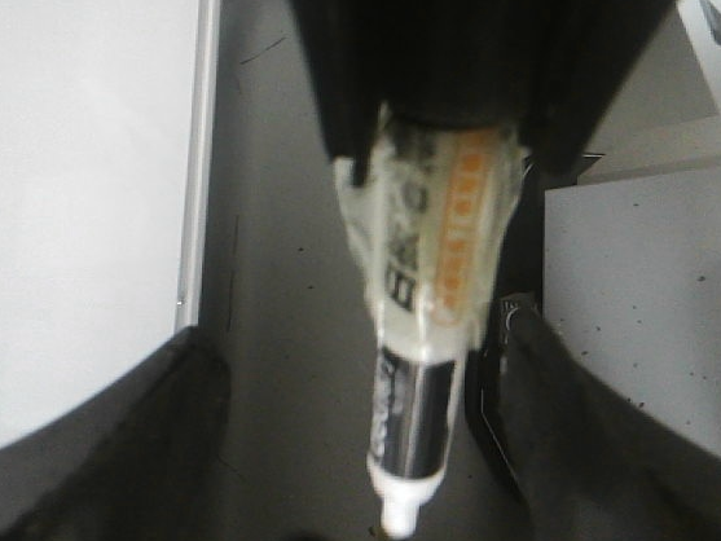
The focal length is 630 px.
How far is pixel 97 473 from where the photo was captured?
2.99 inches

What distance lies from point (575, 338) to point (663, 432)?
0.722 metres

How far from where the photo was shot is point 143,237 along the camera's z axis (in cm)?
38.7

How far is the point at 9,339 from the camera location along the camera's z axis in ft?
1.121

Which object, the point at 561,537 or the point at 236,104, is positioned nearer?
the point at 561,537

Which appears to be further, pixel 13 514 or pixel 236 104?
pixel 236 104

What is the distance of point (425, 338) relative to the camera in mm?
85

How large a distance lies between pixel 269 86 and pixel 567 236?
60.5 cm

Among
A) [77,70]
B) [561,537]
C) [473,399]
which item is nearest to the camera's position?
[561,537]

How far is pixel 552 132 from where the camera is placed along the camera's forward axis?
70 millimetres

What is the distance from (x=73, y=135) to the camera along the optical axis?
359 millimetres

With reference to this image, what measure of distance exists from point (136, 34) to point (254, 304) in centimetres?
74.2

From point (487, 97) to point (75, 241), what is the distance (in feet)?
1.111

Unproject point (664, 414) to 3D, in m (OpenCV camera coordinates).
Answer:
(0.282, 0.133, 0.600)

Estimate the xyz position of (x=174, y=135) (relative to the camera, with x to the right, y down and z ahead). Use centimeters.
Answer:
(-11.9, -8.6, 40.2)

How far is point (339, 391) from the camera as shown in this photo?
42.23 inches

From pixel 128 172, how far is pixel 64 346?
105 millimetres

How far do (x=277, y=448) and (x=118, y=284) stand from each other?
757 millimetres

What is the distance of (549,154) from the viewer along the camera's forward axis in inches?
2.86

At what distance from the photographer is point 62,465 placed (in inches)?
2.90

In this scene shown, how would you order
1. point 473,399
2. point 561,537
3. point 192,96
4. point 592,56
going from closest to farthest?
point 592,56
point 561,537
point 192,96
point 473,399

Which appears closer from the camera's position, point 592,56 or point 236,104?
point 592,56

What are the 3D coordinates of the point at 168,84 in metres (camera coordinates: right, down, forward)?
(-0.121, -0.118, 0.398)
